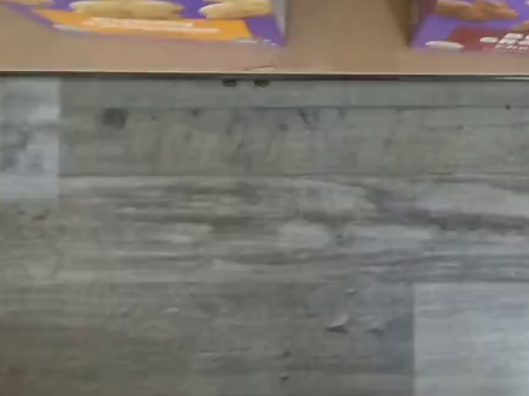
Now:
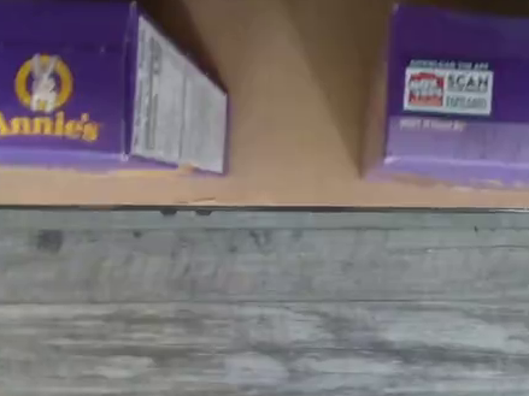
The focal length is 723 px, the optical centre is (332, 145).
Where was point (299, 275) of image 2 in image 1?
[344, 150]
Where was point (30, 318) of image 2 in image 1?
[98, 189]
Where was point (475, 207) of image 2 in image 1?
[512, 75]
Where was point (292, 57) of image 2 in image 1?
out of view
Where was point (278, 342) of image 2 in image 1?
[326, 211]
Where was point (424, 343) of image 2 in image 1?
[459, 212]
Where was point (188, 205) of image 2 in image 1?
[249, 73]
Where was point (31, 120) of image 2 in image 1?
out of view
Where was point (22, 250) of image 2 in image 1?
[89, 127]
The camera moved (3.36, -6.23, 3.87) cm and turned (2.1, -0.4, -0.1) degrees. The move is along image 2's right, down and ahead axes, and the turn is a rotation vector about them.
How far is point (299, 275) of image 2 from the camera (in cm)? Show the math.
Same point in image 1: (344, 150)
Lens distortion: small
With the camera's turn undone = (344, 150) rotated by (-2.1, 0.4, 0.1) degrees = (349, 177)
Shift in y = 177 − 275 = -98 px
Pixels from centre = 177 − 145 = 32 px
Depth = (focal length × move down − pixels from centre × move ahead) ÷ shift = (723 × (-6.23) − 32 × 3.87) ÷ (-98) = (-4504.29 − 123.84) ÷ (-98) = -4628.13 ÷ (-98) = 47.2 cm
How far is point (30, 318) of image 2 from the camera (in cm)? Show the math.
Same point in image 1: (98, 189)
Lens distortion: small
With the camera's turn undone = (98, 189) rotated by (-2.1, 0.4, 0.1) degrees = (103, 215)
Shift in y = 215 − 318 = -103 px
Pixels from centre = 215 − 145 = 70 px
Depth = (focal length × move down − pixels from centre × move ahead) ÷ shift = (723 × (-6.23) − 70 × 3.87) ÷ (-103) = (-4504.29 − 270.9) ÷ (-103) = -4775.19 ÷ (-103) = 46.4 cm
